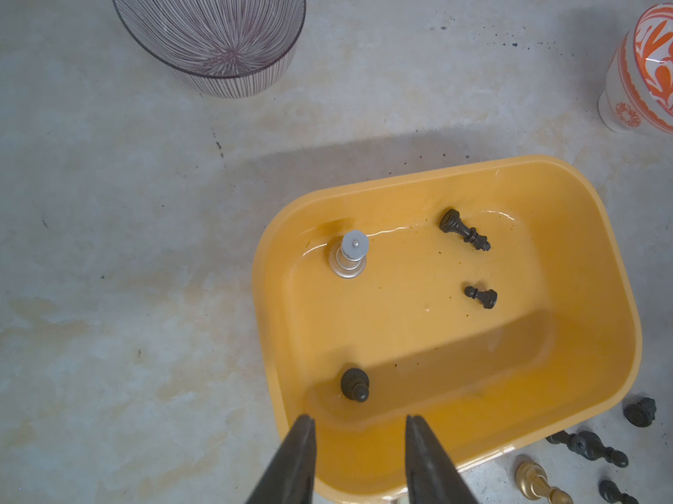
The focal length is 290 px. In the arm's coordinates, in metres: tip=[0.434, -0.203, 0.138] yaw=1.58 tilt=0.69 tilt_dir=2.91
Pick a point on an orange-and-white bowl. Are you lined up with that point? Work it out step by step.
Orange-and-white bowl: at (671, 90)
Going straight down, the gripper lands at: (319, 368)
Gap right in the image ≈ 0.342 m
Gap up in the image ≈ 0.244 m
Image right, in the arm's axes = (cos(yaw), sin(yaw)) = (cos(1.58), sin(1.58)) = (-0.009, 1.000)
Image up, in the arm's axes = (-sin(yaw), cos(yaw)) = (-1.000, -0.009)
Move = gap right × image right + gap up × image up = 0.342 × (-0.009, 1.000) + 0.244 × (-1.000, -0.009) = (-0.247, 0.340) m
Goal = tip + move = (0.434, -0.203) + (-0.247, 0.340) = (0.187, 0.137) m
Distance to move = √((-0.247)² + 0.340²) = 0.420 m
Lined up (within 0.02 m)? 0.420 ≥ 0.02, so no
